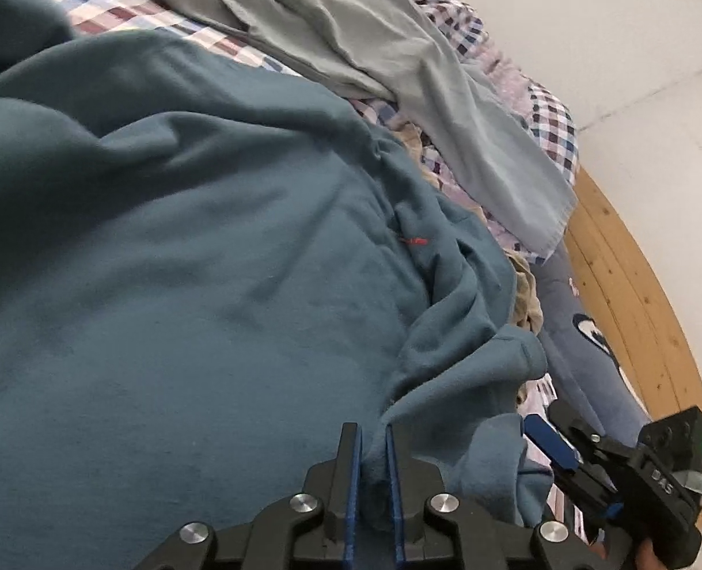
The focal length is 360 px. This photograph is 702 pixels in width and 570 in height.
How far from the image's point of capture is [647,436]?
8.45 inches

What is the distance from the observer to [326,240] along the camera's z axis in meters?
0.217

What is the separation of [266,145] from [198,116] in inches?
2.32

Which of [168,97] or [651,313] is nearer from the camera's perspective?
[168,97]

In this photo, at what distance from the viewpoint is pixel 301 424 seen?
126mm

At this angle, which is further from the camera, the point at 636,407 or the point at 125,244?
the point at 636,407

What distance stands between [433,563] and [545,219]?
729 millimetres

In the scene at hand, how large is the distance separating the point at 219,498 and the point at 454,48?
2.939 ft

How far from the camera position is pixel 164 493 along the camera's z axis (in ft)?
0.230

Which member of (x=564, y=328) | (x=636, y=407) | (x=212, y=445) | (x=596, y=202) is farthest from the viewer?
(x=596, y=202)

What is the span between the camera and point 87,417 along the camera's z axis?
6.6 cm

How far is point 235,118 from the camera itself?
0.181 m

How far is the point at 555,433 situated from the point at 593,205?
1.129 metres

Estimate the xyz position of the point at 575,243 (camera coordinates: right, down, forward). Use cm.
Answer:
(74.2, -16.9, 101.7)

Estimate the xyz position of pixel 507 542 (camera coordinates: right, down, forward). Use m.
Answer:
(0.035, 0.056, 0.058)

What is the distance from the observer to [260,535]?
5.9 centimetres

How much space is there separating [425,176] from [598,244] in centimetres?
83.8

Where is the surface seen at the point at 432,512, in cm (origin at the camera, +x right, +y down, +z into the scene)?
(1.8, 5.1, 6.7)

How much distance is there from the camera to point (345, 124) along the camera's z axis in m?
0.293

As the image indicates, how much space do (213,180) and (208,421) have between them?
11.7cm

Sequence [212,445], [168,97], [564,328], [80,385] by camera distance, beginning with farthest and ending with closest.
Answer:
1. [564,328]
2. [168,97]
3. [212,445]
4. [80,385]

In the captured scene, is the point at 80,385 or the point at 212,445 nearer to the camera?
the point at 80,385

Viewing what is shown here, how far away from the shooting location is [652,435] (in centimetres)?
20.7
